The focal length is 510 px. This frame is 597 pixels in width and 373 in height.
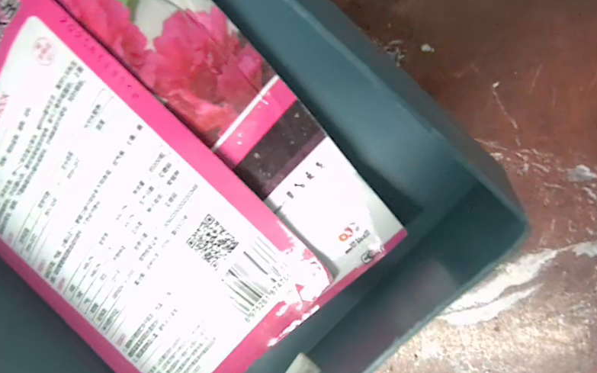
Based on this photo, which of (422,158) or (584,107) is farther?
(584,107)

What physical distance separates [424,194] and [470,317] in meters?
0.10

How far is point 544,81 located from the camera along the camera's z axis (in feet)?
0.73

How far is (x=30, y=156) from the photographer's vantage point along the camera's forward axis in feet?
0.71

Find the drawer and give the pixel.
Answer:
[389,81]

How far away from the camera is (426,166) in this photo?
0.18 m

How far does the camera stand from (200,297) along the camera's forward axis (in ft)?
0.68

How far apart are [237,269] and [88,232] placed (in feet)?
0.22

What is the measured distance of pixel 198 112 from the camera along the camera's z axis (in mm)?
193

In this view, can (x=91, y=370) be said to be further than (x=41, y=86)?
Yes

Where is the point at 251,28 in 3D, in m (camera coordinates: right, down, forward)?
(-0.017, -0.054, 0.191)

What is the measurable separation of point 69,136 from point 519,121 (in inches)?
7.57

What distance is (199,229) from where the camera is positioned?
7.91 inches

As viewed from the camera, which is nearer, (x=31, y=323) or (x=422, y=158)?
(x=422, y=158)

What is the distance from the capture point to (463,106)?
238 millimetres

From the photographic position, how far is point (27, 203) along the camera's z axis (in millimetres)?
222

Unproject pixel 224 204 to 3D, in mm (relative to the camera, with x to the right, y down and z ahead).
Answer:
(-28, 6, 196)

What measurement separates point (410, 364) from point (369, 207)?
0.12 meters
